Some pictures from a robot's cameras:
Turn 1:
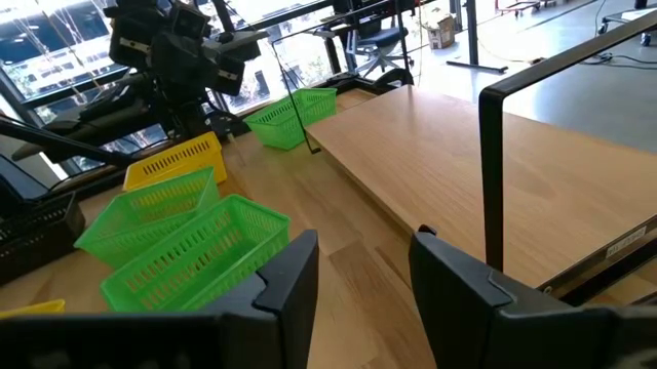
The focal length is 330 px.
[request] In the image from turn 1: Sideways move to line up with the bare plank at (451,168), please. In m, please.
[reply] Right 0.104 m.
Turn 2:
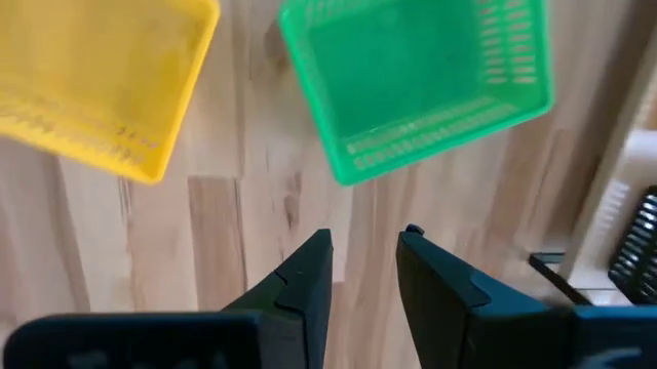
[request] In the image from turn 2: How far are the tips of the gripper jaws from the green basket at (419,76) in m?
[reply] 0.186 m.
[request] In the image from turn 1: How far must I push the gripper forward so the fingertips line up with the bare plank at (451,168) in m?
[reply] 0.213 m.
